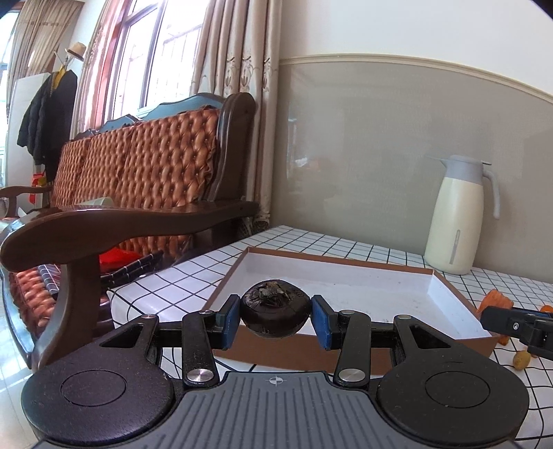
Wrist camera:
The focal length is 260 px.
> Which one is more distant from the lens: the box at (459, 304) or the wooden bench at (145, 193)? Answer in a sentence.
Between the box at (459, 304) and the wooden bench at (145, 193), the one lying at greater depth is the wooden bench.
> Tell me which of pixel (118, 384) and pixel (366, 170) is more distant from the lens. Answer in a sentence.
For pixel (118, 384) versus pixel (366, 170), the deeper object is pixel (366, 170).
> From where this photo was taken, how far away is pixel (358, 255)? Answer in a sentence.
The z-distance from the camera to pixel (358, 255) is 0.58 meters.
> What's the camera depth reading for pixel (261, 226)? Answer in a sentence.
The photo places pixel (261, 226) at a depth of 0.82 meters.
